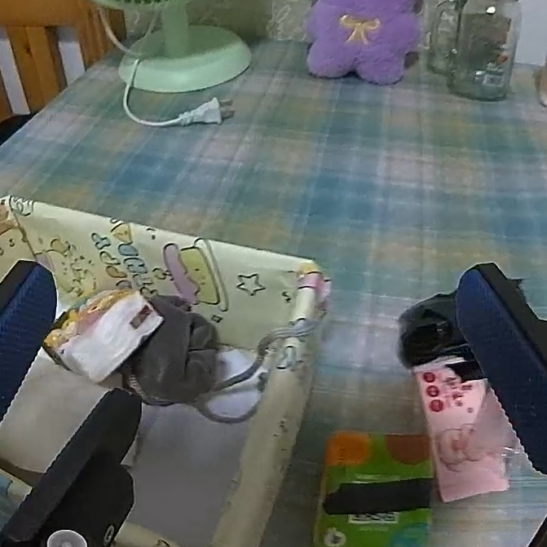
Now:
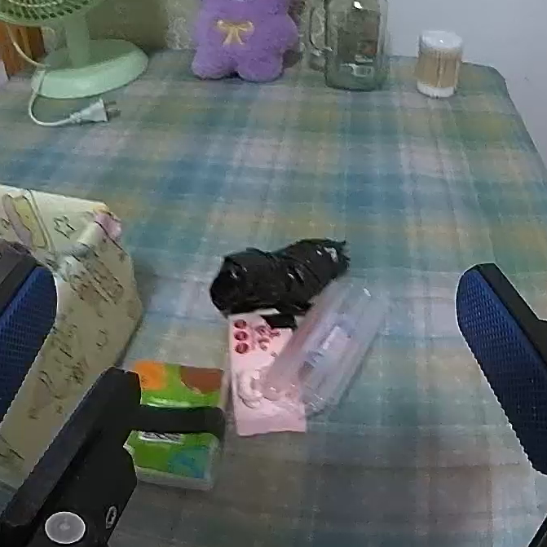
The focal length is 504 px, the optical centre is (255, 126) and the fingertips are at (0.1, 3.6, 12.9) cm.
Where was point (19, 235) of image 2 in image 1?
[180, 288]
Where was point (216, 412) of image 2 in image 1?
[429, 483]
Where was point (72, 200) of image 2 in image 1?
[261, 253]
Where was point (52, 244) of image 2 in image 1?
[228, 301]
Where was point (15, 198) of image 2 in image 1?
[184, 248]
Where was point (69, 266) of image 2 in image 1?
[294, 351]
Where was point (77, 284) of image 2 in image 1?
[298, 368]
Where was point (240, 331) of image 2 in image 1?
[431, 385]
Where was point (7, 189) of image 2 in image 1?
[170, 237]
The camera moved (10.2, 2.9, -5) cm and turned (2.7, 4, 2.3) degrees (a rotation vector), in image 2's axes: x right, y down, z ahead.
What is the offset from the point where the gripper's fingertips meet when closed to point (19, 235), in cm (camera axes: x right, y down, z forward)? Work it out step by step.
Match in image 1: (180, 288)
Lens distortion: too large to triangulate
Depth by eye ~ 30.3 cm
Right of the camera ~ -15.7 cm
Down from the camera ~ 7.2 cm
Offset = (right, down, depth) - fingertips = (-15.7, 7.2, 30.3) - (0.1, 3.6, 12.9) = (-15.8, 3.6, 17.4) cm
Between the fingers? no
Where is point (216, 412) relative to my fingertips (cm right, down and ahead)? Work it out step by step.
Match in image 1: (429, 483)
Lens distortion: too large to triangulate
Depth by eye ~ 24.1 cm
Right of the camera ~ -2.1 cm
Down from the camera ~ 15.5 cm
Offset = (right, down, depth) - fingertips = (-2.1, 15.5, 24.1) - (0.1, 3.6, 12.9) = (-2.2, 11.9, 11.2) cm
Between the fingers? no
